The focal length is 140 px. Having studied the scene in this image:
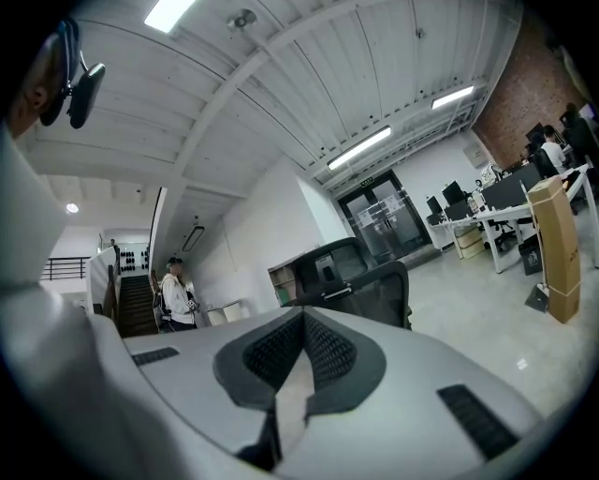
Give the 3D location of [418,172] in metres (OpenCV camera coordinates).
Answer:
(3.237, -1.819, 3.051)

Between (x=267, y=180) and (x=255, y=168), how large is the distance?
0.29 metres

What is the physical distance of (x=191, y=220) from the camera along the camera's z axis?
2577 mm

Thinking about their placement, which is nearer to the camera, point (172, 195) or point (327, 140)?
point (172, 195)

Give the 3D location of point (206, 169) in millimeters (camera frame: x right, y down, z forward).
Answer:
(-1386, -997, 1716)

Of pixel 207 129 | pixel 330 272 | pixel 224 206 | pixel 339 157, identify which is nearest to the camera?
pixel 330 272

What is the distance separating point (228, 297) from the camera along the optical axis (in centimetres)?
280.4

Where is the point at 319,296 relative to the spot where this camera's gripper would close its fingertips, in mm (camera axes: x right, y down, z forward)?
(68, 149, 358)

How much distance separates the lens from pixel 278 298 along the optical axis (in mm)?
1947

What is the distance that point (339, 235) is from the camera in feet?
7.80

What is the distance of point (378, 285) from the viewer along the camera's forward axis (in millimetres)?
450

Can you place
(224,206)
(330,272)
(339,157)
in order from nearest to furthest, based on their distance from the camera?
(330,272) < (339,157) < (224,206)

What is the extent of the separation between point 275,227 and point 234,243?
113.6cm

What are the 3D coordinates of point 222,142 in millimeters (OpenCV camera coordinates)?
(-1013, -1221, 1466)

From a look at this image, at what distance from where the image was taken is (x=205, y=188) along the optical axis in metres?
1.79

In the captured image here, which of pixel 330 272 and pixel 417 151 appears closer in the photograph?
pixel 330 272

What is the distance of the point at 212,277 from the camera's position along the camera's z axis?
3172mm

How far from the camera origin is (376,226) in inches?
150.42

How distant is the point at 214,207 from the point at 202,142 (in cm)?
150.4

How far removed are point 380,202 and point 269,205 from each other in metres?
3.25

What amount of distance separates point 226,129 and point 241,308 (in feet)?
9.68

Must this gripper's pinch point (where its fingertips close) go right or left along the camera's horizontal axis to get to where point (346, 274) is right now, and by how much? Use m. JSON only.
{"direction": "right", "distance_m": 0.167}

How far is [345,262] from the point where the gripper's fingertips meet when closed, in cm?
42.5

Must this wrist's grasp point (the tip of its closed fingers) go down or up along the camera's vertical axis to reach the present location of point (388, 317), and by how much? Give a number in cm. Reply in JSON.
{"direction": "down", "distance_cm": 27.1}

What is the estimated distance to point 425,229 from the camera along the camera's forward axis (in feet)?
10.20

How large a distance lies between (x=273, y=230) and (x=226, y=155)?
4.254 feet

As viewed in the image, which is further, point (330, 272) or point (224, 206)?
point (224, 206)
